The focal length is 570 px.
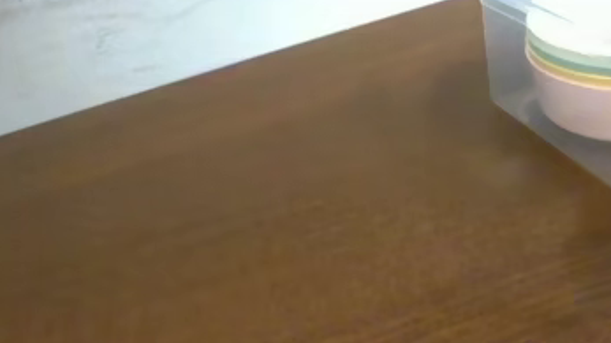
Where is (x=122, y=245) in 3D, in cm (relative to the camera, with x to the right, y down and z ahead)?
(-13.2, 5.3, 39.9)

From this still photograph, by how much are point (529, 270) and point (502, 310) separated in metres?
0.032

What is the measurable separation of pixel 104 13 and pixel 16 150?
168 millimetres

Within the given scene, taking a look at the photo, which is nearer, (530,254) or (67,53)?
(530,254)

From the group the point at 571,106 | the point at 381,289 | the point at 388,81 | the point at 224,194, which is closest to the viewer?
the point at 381,289

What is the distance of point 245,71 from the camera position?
0.598m

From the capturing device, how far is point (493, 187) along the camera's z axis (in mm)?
375

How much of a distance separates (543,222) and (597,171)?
0.056 metres

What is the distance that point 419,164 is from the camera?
1.344 feet

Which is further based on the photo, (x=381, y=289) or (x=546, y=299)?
(x=381, y=289)

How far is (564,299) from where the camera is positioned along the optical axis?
0.297 m

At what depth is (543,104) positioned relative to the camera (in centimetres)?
38.9

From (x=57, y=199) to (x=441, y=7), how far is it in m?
0.433

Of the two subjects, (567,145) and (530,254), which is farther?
(567,145)

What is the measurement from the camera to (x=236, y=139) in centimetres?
48.8

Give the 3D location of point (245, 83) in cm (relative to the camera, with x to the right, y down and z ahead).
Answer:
(-6.2, -8.8, 57.4)

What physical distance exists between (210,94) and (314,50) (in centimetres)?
12.0

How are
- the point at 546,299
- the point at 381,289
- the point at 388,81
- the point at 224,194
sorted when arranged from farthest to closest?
the point at 388,81 → the point at 224,194 → the point at 381,289 → the point at 546,299

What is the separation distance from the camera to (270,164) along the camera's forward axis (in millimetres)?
445

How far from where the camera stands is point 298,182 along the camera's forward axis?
420mm

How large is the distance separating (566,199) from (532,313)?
0.091m

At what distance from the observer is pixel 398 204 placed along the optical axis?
379mm

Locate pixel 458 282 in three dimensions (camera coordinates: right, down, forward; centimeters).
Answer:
(8.1, 6.0, 31.8)
